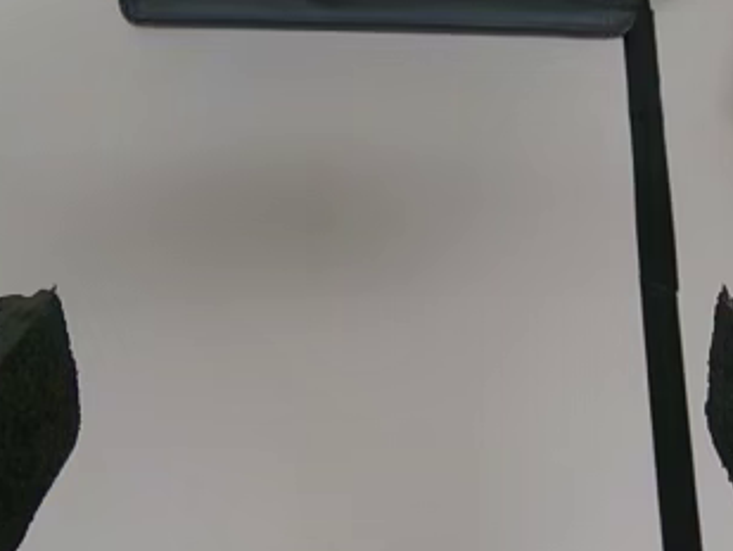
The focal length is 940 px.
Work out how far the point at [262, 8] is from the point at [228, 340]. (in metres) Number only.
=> 0.194
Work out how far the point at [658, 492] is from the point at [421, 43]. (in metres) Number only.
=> 0.278
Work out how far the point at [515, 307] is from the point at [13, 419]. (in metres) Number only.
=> 0.378
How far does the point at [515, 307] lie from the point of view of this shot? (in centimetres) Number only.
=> 46.3
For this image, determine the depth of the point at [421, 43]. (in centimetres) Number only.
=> 53.1
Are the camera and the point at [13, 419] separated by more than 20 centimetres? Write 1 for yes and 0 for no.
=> 0
